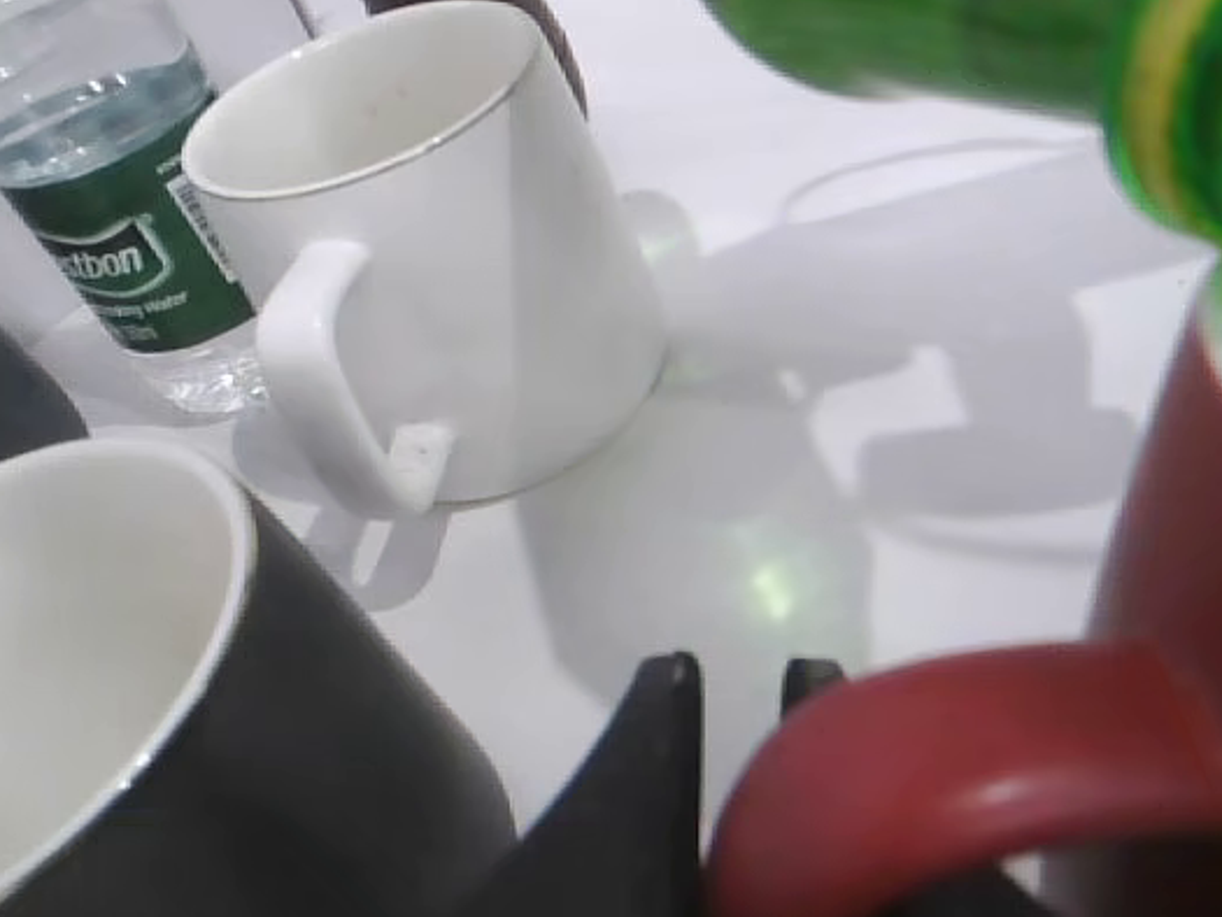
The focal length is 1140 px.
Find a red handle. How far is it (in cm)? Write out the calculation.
Pixel: (922, 773)
Opposite edges: (708, 891), (1197, 691)
Span in the image = sqrt((1197 - 708)**2 + (891 - 691)**2) = 528 px
True span ~ 3.4 cm
Distance from the camera = focal length * true span / span in the image = 1140 * 3.4 / 528 = 7.3 cm
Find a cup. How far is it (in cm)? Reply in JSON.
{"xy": [403, 187], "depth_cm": 22.2}
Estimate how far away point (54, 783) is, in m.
0.19
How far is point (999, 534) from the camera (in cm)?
22.6
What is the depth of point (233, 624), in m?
0.14
